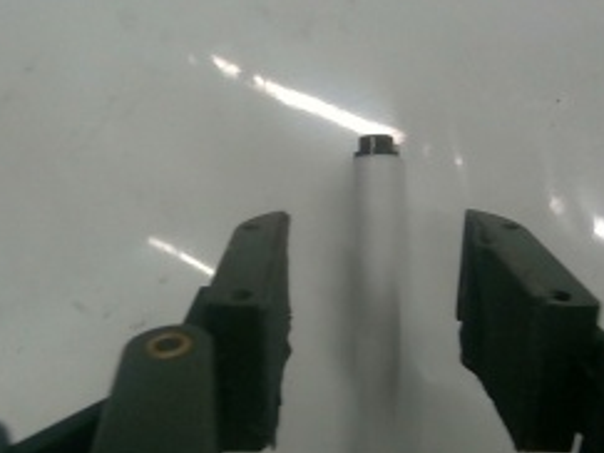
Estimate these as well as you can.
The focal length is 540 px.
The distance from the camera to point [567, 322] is seven centimetres.
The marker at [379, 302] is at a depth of twelve centimetres.
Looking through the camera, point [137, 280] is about fifteen centimetres away.
